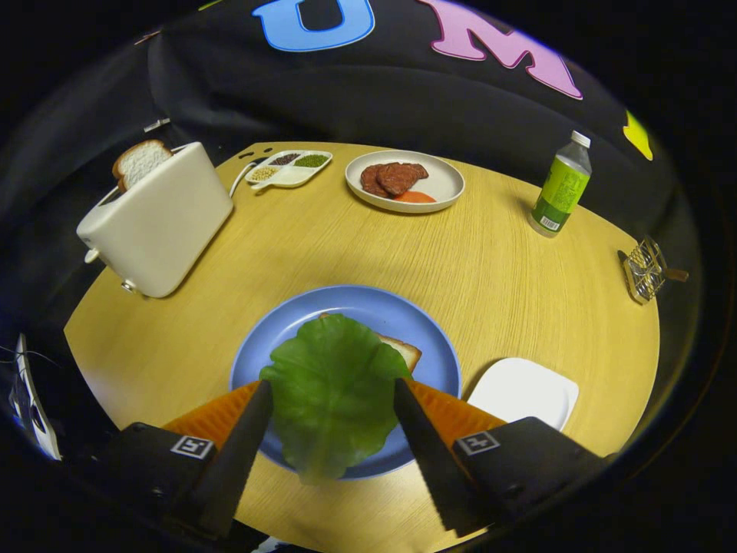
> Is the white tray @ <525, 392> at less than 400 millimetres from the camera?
yes
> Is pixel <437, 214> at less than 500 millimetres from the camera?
yes
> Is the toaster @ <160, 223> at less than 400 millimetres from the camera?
yes
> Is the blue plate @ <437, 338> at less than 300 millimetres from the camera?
yes
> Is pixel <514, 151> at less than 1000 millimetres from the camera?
yes
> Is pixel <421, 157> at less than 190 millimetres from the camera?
no
